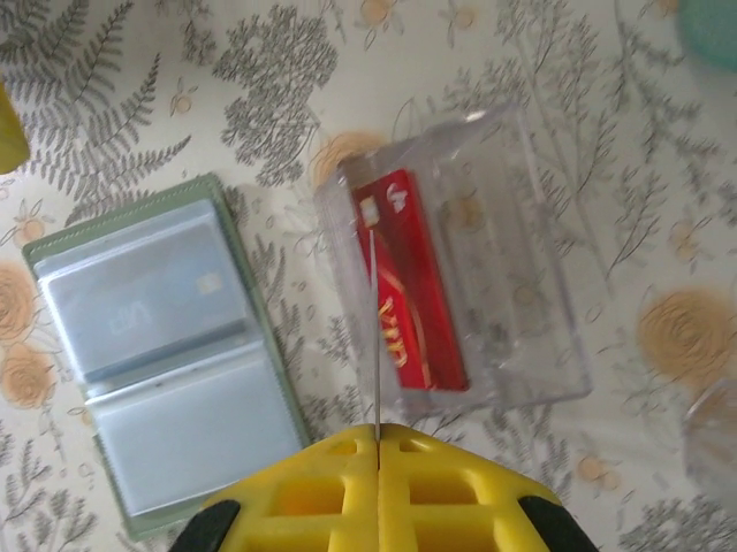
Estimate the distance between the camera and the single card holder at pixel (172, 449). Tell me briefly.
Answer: About 21.7cm.
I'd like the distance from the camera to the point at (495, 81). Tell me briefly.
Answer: The depth is 20.9cm.
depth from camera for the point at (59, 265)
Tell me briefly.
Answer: Somewhere near 21.6cm.
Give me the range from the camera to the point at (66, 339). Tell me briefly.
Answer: Estimated at 21.6cm.
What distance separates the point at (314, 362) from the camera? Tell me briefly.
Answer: Depth: 22.0cm.
